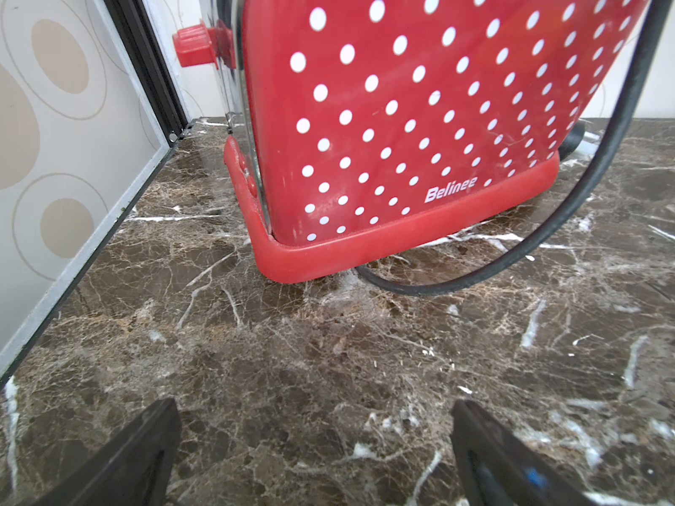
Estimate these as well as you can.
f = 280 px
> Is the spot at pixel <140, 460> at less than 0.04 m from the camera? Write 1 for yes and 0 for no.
0
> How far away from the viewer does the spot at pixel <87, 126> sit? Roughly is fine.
29 cm
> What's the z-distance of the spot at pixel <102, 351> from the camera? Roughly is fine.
18 cm
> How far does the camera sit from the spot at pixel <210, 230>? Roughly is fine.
25 cm
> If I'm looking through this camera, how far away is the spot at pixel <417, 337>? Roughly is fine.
19 cm
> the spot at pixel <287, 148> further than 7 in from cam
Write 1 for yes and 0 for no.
0
